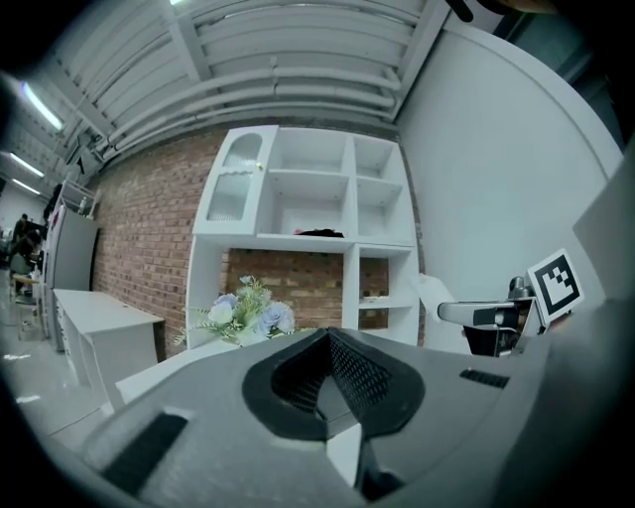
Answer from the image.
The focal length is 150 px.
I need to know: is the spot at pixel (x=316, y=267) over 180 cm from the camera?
No.
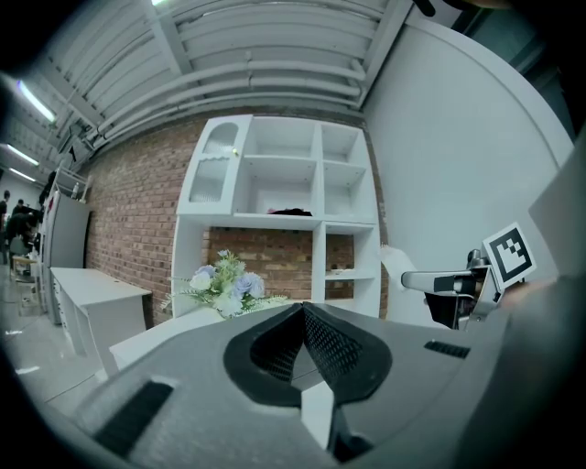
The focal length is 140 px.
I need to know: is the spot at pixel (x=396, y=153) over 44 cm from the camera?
Yes.
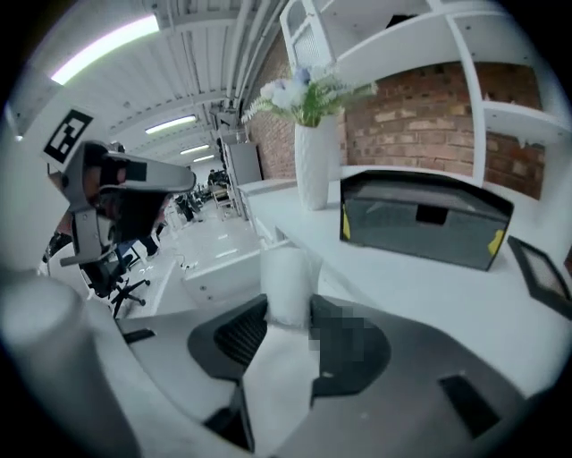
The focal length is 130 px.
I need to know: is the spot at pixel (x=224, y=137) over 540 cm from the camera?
No.
